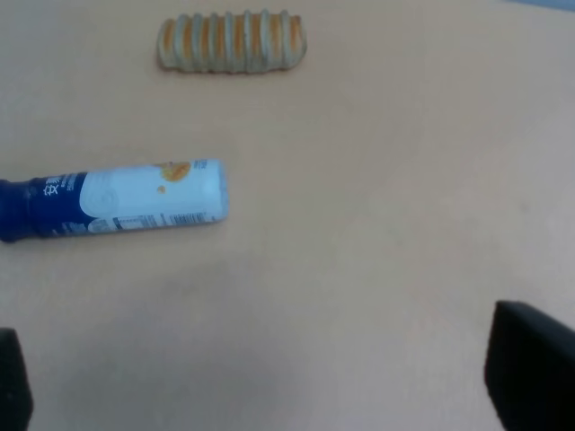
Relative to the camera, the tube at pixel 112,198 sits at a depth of 40.6 cm.
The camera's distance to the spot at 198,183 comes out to 40.6 cm.
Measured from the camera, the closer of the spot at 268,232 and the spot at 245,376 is the spot at 245,376.
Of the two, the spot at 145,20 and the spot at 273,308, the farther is the spot at 145,20.
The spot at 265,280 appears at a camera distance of 41.1 cm.
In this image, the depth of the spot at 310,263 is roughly 41.7 cm.
